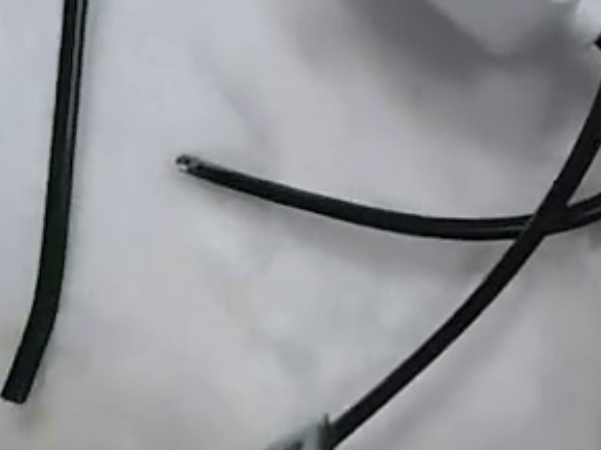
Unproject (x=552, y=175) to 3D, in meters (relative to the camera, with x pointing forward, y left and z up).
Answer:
(0.167, -0.046, 0.009)

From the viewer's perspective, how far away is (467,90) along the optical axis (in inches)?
6.86

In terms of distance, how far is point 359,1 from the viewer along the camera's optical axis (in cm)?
18.4

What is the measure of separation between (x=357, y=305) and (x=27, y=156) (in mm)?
81

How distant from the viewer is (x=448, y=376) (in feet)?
0.560

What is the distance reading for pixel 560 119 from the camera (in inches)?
6.60

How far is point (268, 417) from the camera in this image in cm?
18.3

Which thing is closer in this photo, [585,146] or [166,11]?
[585,146]

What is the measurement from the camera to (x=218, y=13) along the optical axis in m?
0.195

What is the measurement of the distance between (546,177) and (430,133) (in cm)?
2.3

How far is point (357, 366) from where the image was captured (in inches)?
6.98

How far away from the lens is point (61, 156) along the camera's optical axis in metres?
0.200

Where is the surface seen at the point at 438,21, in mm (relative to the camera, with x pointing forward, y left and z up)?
(178, -26, 38)

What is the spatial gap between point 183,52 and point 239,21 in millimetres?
13

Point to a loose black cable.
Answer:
(67, 94)

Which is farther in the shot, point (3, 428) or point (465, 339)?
point (3, 428)

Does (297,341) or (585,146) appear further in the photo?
(297,341)
